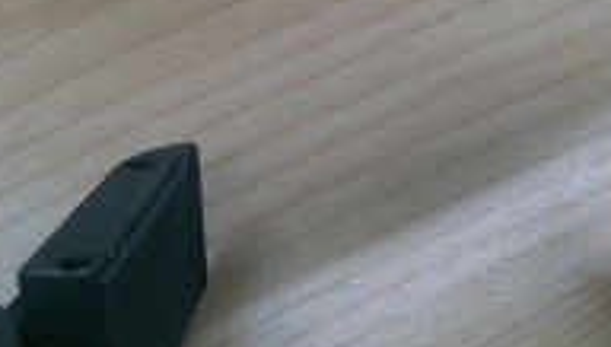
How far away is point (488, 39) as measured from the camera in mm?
129

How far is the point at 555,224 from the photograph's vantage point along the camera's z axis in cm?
11.1

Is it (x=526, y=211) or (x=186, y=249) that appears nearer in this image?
(x=186, y=249)

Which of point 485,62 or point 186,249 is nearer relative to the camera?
point 186,249

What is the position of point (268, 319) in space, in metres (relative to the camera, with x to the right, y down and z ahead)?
(-0.005, 0.022, 0.107)

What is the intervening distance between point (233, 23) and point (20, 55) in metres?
0.040

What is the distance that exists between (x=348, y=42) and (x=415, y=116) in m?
0.020

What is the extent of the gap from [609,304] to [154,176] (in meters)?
0.071

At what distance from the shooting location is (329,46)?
130 millimetres

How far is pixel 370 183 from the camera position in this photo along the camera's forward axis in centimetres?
11.7

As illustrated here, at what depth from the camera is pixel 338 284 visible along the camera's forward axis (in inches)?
4.28

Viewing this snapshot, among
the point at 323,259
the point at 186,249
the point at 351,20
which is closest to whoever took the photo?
the point at 186,249

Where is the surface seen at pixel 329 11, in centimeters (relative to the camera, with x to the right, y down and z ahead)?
(0.5, -3.2, 13.4)

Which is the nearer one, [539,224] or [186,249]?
[186,249]

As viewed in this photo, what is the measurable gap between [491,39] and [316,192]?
4.6cm

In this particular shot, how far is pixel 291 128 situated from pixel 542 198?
1.76 inches

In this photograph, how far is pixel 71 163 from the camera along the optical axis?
12.1cm

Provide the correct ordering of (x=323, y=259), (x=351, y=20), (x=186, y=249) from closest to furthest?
1. (x=186, y=249)
2. (x=323, y=259)
3. (x=351, y=20)

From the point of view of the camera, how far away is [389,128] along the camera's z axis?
0.121 metres

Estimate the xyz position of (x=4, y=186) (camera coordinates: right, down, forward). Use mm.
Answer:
(-50, 2, 119)

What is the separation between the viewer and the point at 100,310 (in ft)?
0.210

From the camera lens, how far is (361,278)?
10.9 cm

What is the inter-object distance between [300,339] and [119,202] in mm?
40
